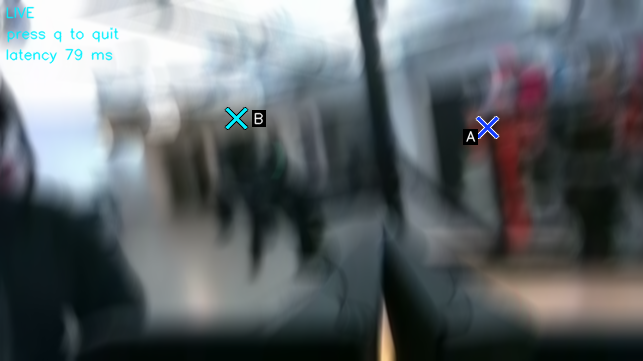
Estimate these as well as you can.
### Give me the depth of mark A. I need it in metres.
2.74

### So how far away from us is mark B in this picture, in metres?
4.71

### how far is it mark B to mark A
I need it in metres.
3.00

